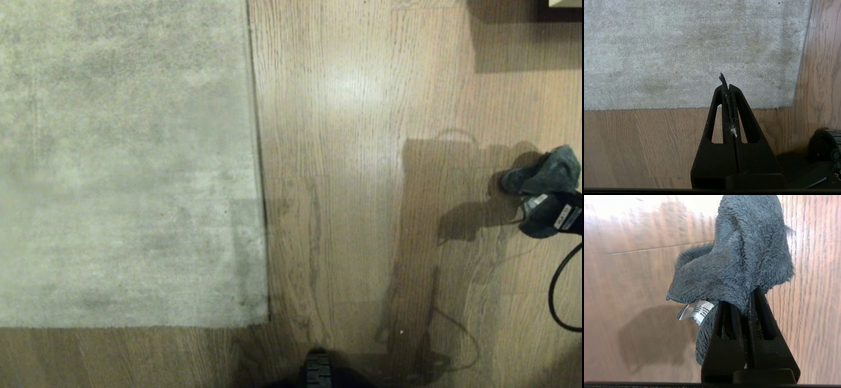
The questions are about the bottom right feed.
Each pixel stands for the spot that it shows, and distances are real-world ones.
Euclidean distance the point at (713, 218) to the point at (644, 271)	4.0 in
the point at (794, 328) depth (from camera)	9.4 in
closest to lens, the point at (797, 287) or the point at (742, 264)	the point at (742, 264)
